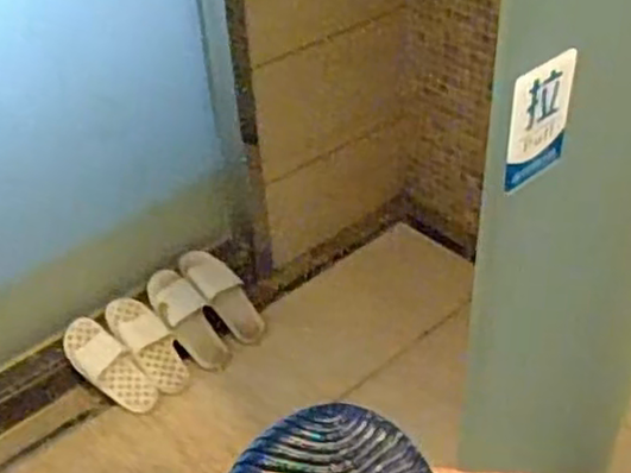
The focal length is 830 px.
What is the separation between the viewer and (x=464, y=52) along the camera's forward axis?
1957 millimetres

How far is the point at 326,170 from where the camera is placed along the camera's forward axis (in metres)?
2.110

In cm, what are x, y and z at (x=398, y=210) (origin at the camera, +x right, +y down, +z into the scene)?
(22.2, -6.8, 220.2)

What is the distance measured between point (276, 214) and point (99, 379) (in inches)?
24.17

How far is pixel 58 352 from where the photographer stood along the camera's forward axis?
180.0 centimetres

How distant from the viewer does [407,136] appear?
6.868 feet

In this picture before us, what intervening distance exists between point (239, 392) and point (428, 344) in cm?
45.9

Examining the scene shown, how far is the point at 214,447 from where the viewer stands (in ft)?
5.698

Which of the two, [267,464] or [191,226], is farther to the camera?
[191,226]

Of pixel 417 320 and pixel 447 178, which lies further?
pixel 447 178

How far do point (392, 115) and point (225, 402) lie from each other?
80.3 cm

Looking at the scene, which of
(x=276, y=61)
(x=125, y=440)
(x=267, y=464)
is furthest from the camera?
(x=276, y=61)

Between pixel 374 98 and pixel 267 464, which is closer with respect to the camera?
pixel 267 464

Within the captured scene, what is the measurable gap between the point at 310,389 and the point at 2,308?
2.261 ft

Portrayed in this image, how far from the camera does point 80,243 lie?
183.9cm

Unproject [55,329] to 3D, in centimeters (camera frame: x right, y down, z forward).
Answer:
(-56.9, 20.5, 184.0)

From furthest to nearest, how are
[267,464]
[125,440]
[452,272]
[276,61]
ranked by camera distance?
[452,272], [276,61], [125,440], [267,464]

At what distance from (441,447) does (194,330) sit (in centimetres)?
60.6

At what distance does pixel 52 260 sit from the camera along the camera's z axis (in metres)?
1.823

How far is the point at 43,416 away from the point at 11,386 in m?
0.090

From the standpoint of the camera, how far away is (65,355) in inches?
71.01

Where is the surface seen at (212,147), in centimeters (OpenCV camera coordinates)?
(-24.0, -20.6, 196.5)

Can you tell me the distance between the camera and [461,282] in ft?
6.788
